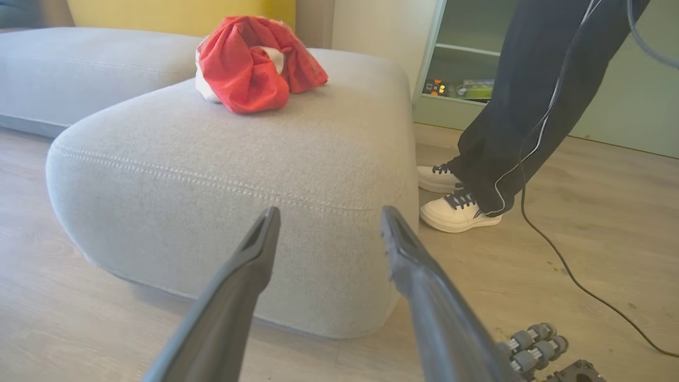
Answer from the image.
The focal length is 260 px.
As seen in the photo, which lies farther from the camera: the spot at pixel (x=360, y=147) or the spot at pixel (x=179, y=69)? the spot at pixel (x=179, y=69)
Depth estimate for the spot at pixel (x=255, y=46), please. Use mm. 406 mm
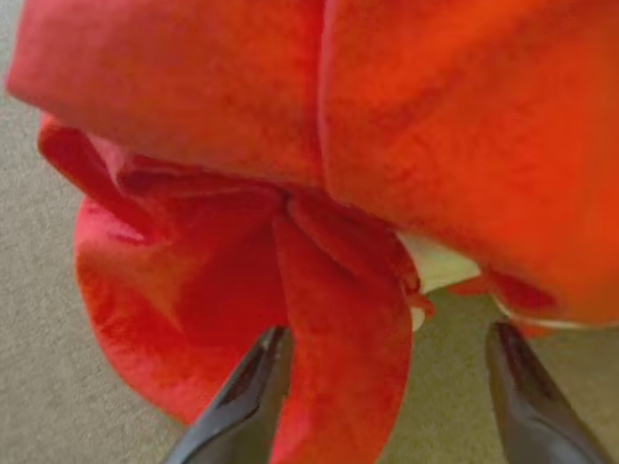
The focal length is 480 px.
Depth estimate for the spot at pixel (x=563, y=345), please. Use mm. 184 mm
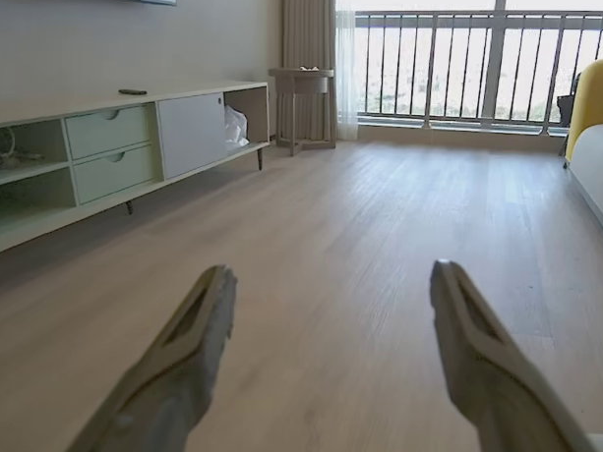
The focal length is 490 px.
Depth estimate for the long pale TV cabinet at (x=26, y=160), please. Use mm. 1512 mm
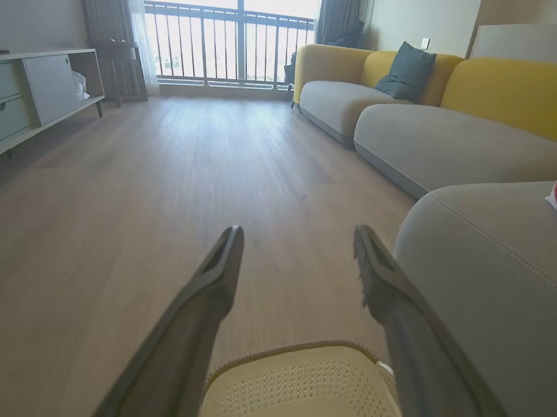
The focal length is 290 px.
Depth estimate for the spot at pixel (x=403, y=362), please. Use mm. 64 mm
